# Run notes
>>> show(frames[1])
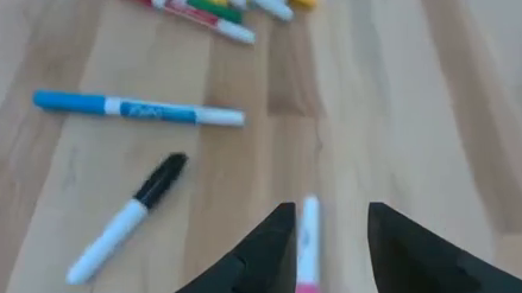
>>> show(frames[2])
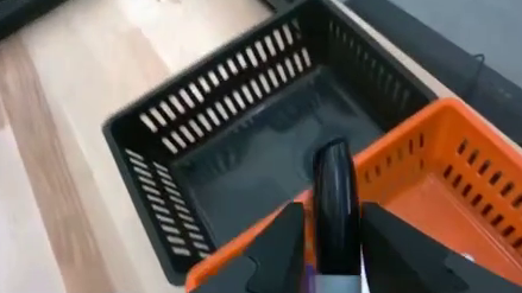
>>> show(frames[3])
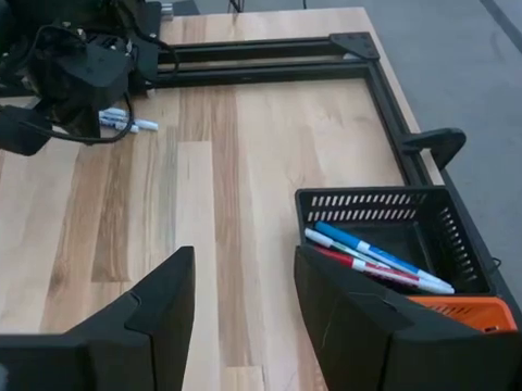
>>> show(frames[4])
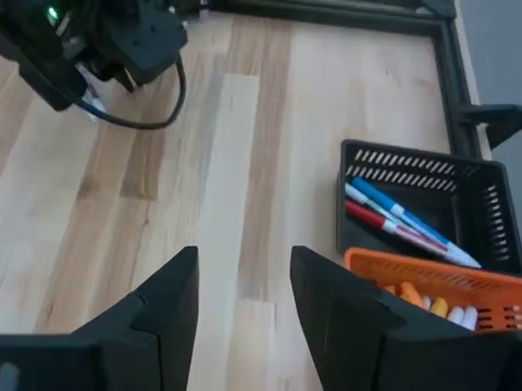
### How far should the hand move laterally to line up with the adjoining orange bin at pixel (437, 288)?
right: 193 millimeters

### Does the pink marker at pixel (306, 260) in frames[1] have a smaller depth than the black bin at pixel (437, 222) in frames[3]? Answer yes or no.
yes

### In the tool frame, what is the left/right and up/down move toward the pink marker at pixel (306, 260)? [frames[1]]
left: 5 millimeters, then down: 68 millimeters

